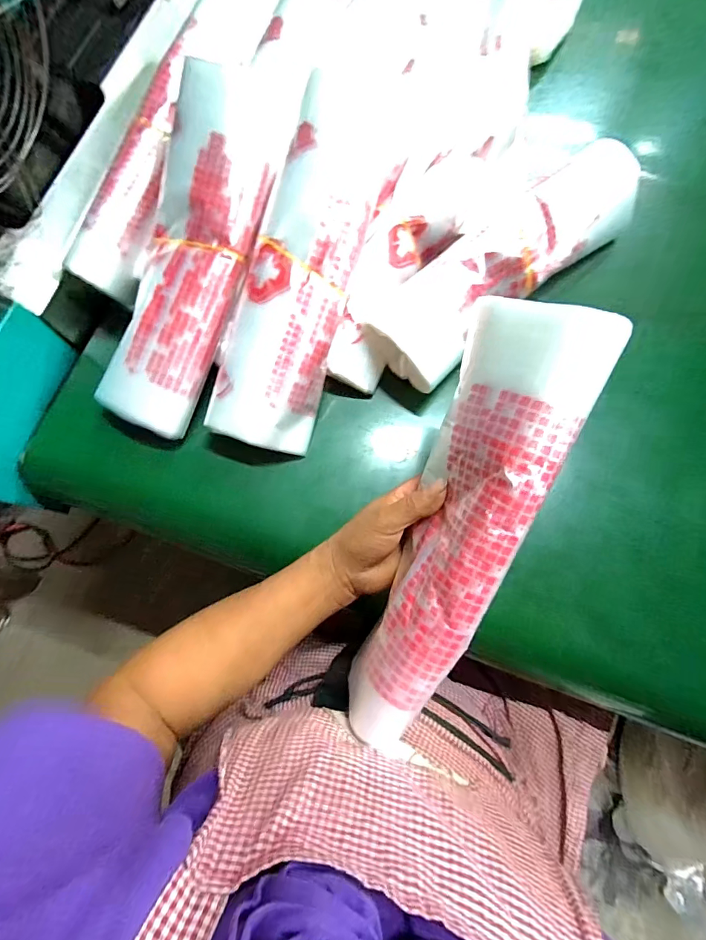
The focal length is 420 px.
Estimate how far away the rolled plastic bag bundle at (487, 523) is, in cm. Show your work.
Endpoints: (574, 305), (358, 739)
Real size: about 32.5 cm
Size in the image = sqrt((574 - 358)^2 + (739 - 305)^2) = 485 px
Depth = focal length * real size / size in the image = 420 * 32.5 / 485 = 28.1 cm
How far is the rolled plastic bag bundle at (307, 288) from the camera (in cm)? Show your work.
Endpoints: (371, 75), (248, 445)
Real size: about 34.0 cm
Size in the image = sqrt((371 - 248)^2 + (445 - 75)^2) = 390 px
Depth = focal length * real size / size in the image = 420 * 34.0 / 390 = 36.6 cm
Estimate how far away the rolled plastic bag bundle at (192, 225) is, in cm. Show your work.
Endpoints: (250, 67), (150, 433)
Real size: about 33.9 cm
Size in the image = sqrt((250 - 150)^2 + (433 - 67)^2) = 379 px
Depth = focal length * real size / size in the image = 420 * 33.9 / 379 = 37.6 cm
